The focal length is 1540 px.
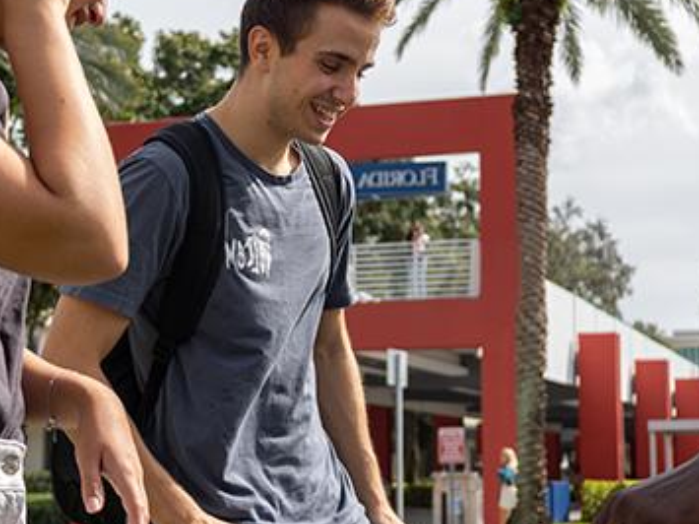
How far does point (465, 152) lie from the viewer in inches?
942

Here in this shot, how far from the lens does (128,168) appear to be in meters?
3.24

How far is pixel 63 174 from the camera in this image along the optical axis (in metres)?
1.71

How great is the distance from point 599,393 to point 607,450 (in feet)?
4.33

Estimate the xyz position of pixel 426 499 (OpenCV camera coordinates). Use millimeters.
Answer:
(1942, 5991, 39137)

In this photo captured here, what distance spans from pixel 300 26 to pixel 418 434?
45.5 metres

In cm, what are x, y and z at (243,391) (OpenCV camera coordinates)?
(-22, 26, 313)

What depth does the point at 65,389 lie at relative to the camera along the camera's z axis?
7.15 ft

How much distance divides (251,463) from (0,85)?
1.20 m

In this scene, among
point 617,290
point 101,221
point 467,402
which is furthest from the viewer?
point 617,290

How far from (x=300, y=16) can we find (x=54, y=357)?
0.95 metres

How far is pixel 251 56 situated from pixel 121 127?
2259 cm

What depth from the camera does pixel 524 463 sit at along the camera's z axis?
70.0 ft

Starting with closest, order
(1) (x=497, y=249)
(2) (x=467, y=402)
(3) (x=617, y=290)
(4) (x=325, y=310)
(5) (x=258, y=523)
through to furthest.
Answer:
(5) (x=258, y=523) < (4) (x=325, y=310) < (1) (x=497, y=249) < (2) (x=467, y=402) < (3) (x=617, y=290)

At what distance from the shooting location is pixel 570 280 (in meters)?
69.9

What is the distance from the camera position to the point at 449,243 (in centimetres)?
2511

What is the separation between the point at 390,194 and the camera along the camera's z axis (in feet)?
80.0

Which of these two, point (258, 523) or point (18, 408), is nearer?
point (18, 408)

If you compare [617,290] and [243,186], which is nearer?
[243,186]

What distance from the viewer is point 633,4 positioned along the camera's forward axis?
21.5 metres

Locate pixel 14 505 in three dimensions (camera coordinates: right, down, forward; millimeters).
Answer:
(-402, 292, 1867)

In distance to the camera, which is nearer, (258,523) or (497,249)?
(258,523)

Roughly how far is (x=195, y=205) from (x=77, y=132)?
1.44m
